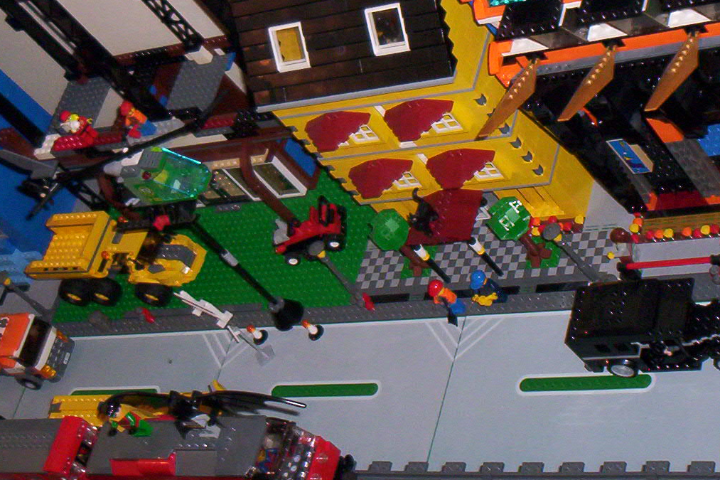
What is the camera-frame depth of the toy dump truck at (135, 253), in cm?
159.8
